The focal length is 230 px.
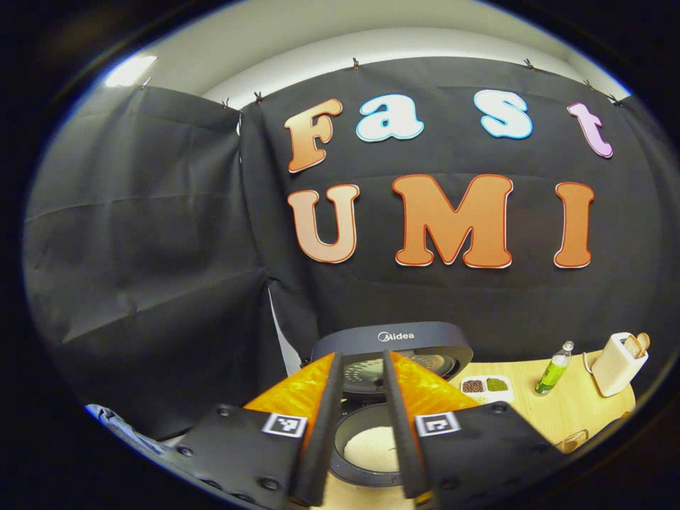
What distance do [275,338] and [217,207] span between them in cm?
81.0

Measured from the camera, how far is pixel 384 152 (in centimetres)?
67.0

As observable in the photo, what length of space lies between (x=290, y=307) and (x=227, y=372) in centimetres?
49.5

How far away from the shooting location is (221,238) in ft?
2.877

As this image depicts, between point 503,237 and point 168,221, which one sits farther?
point 168,221

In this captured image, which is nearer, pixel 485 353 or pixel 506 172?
pixel 506 172

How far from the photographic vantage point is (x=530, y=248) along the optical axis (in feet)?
1.609

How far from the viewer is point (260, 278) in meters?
1.046

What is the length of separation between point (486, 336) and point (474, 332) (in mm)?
44

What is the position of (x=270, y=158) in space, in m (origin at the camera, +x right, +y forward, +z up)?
(-0.338, 0.952, 0.519)

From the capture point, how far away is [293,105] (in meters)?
0.820

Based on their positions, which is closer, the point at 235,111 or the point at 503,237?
the point at 503,237

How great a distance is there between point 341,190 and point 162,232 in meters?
0.670

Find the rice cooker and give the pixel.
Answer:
(394, 347)

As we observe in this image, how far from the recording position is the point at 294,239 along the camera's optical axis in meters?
1.013

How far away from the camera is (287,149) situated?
87.5 cm

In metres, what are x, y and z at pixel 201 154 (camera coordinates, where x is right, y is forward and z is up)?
(-0.619, 0.772, 0.498)

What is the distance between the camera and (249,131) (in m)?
0.943
